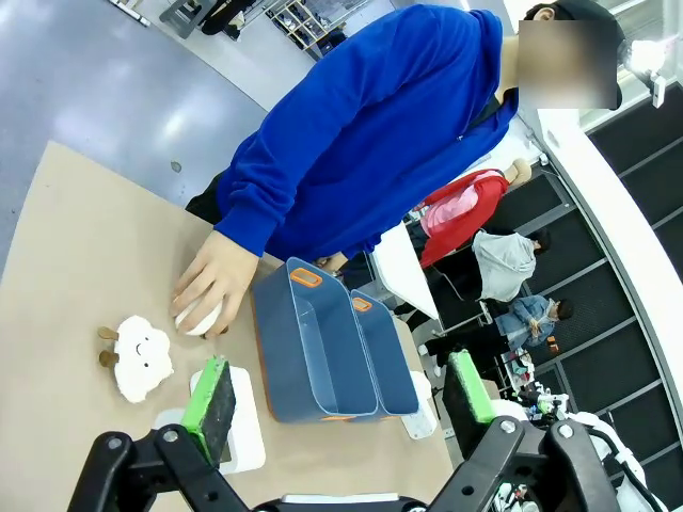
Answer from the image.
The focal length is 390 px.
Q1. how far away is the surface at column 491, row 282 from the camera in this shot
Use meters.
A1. 3.25 metres.

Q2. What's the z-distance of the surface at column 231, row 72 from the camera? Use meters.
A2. 2.79 metres.

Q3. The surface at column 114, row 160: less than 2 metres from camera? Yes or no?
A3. Yes.

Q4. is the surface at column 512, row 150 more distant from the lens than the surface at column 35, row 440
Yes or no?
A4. Yes.

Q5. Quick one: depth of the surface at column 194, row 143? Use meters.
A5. 2.07 metres.

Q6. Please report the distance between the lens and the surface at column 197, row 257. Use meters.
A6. 0.50 metres.

